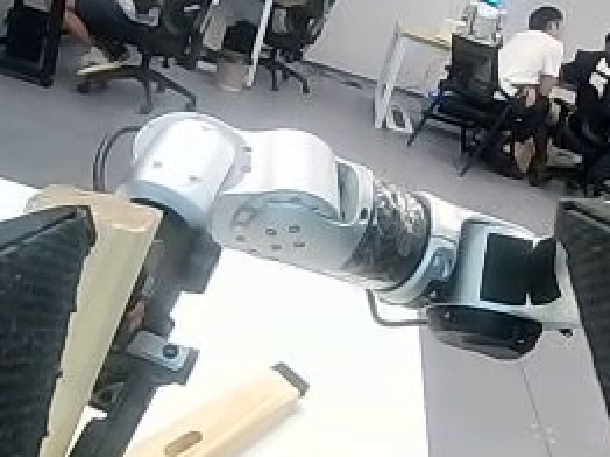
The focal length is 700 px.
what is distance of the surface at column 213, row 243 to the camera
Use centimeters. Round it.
It's 34 centimeters away.
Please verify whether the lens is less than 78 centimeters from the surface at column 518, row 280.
yes
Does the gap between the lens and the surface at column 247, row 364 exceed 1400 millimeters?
no
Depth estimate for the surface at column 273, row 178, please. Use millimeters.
About 344 millimeters from the camera.
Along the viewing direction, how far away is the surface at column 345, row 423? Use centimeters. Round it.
55 centimeters, roughly.
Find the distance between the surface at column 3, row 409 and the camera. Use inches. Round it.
3 inches from the camera.
